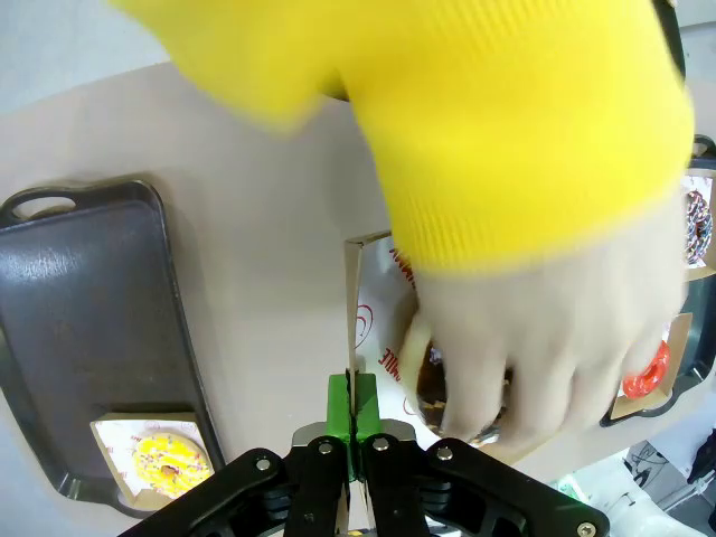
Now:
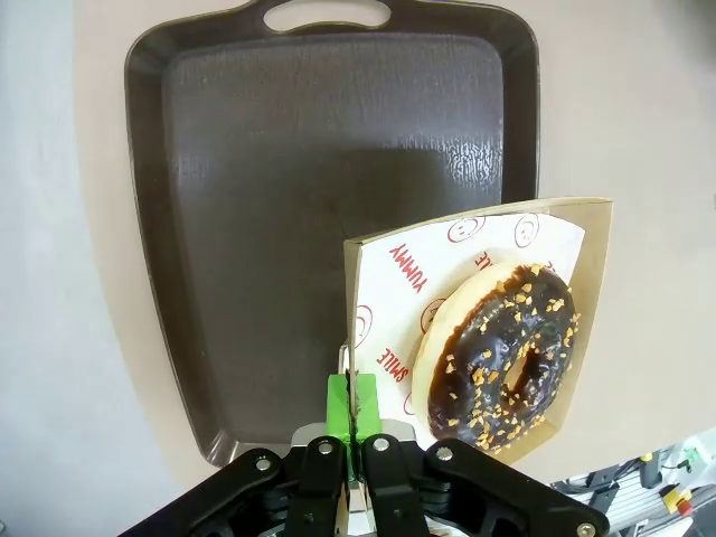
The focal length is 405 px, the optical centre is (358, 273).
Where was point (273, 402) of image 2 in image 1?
[85, 455]
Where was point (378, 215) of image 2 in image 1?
[100, 337]
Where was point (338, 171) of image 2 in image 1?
[71, 310]
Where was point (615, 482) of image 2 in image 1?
hidden
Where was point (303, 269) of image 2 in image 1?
[71, 371]
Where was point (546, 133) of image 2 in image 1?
[203, 264]
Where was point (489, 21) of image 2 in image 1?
[132, 190]
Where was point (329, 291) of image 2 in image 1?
[88, 385]
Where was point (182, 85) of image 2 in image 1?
out of view
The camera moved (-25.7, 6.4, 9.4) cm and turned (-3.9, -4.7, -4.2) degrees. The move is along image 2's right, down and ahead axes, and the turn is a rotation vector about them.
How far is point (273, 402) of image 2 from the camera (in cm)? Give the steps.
Match in image 1: (85, 455)
Lens distortion: too large to triangulate
Depth ≈ 35.1 cm
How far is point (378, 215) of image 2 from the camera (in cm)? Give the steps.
Match in image 1: (100, 337)
Lens distortion: too large to triangulate
Depth ≈ 29.1 cm
